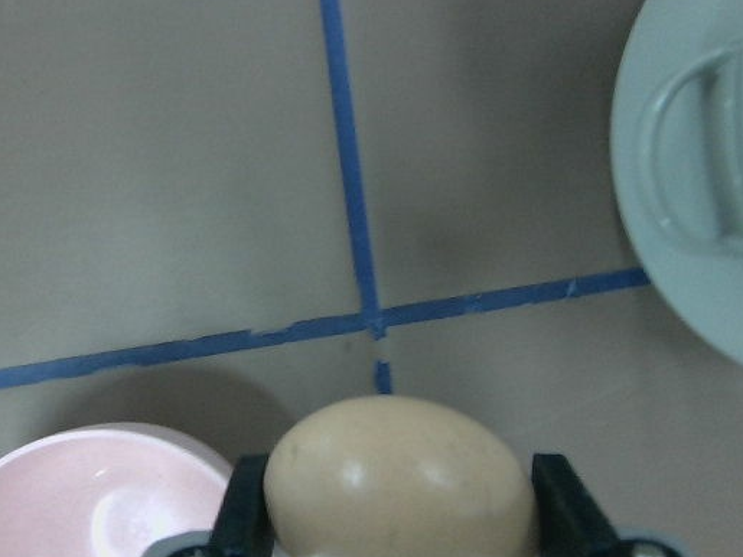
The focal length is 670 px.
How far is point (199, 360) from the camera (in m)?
0.342
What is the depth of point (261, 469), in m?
0.146
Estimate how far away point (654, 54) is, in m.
0.260
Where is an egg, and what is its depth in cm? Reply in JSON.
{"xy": [396, 495], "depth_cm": 13.4}
